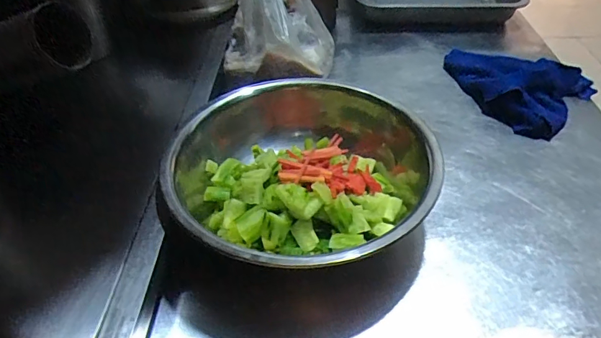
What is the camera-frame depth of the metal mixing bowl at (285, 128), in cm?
44.2
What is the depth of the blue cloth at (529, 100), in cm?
61.5
